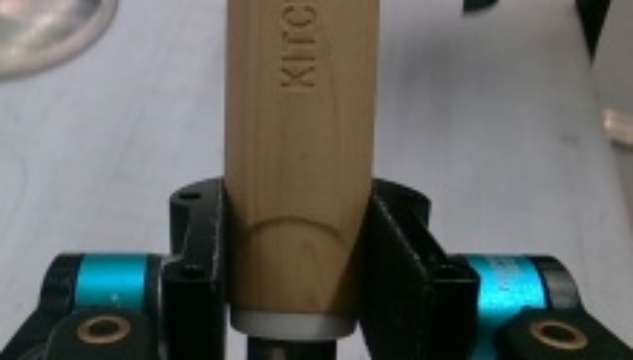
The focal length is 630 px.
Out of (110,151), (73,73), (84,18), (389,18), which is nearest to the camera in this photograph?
(110,151)

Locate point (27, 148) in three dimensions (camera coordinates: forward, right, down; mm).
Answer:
(272, -132, -15)

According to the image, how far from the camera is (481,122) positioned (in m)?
0.350

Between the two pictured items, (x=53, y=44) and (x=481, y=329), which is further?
(x=53, y=44)

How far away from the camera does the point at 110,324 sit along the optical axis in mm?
68

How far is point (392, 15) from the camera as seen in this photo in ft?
1.312

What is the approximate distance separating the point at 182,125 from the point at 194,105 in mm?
16

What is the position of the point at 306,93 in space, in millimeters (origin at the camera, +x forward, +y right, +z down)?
(82, -2, -11)

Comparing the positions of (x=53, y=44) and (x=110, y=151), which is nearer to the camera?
(x=110, y=151)

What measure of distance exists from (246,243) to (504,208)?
0.817 ft

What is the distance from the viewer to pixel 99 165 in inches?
10.82

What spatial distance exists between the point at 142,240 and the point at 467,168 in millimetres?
166

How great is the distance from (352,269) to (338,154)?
15 millimetres

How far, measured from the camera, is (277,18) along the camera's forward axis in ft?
0.270

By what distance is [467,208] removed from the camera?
30.6cm

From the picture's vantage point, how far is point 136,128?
11.59 inches

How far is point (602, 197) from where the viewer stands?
0.332 m

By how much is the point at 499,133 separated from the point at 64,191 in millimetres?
224

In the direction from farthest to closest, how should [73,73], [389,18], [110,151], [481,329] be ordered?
[389,18], [73,73], [110,151], [481,329]

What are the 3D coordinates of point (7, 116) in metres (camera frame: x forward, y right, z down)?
(0.282, -0.147, -0.031)

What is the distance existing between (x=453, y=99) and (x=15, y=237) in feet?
0.781

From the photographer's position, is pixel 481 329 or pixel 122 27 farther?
pixel 122 27

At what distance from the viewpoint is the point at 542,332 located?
72 millimetres
